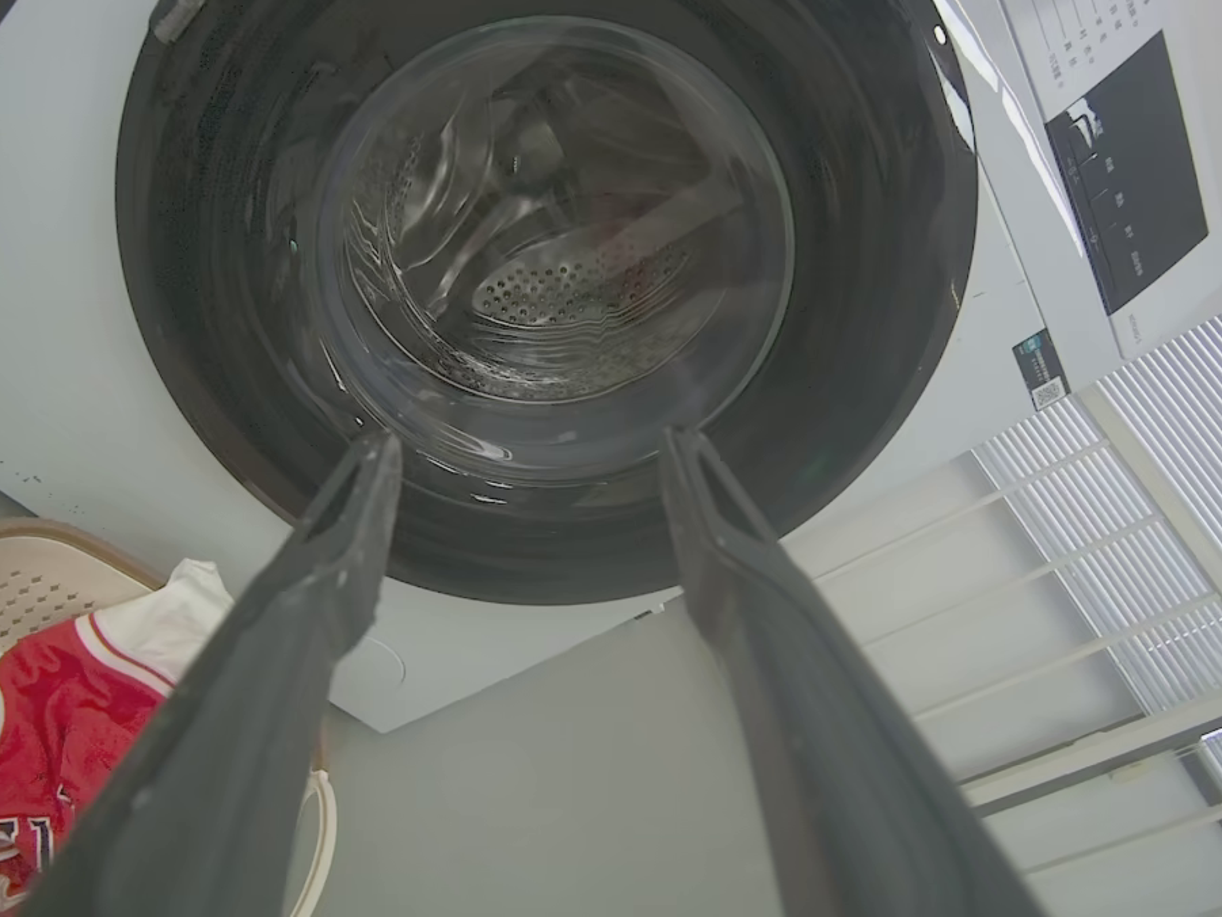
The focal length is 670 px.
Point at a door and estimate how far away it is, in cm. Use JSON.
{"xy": [223, 280], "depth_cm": 41.0}
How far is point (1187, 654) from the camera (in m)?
1.465
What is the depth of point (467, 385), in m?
0.535
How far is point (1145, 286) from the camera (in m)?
0.448
